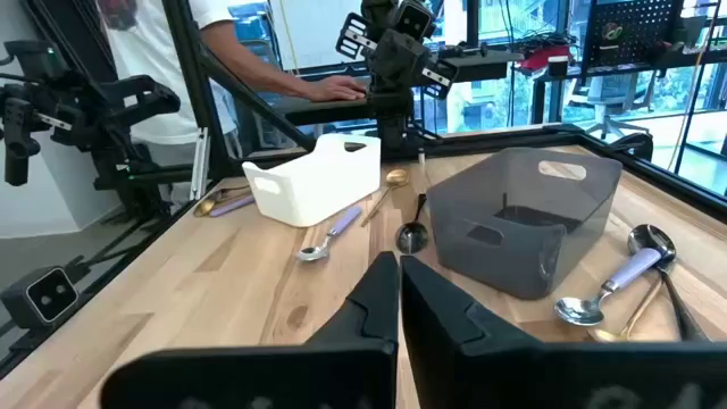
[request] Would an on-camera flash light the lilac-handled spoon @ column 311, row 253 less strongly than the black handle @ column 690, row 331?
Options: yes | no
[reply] yes
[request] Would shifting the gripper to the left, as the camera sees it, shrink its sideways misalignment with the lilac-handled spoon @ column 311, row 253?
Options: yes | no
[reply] yes
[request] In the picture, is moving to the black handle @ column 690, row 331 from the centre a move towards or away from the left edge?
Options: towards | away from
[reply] away from
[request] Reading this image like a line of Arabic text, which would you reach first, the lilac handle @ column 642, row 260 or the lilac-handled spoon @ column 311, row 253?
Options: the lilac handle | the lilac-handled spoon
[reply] the lilac handle
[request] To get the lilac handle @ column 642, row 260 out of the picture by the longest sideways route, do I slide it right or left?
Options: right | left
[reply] left
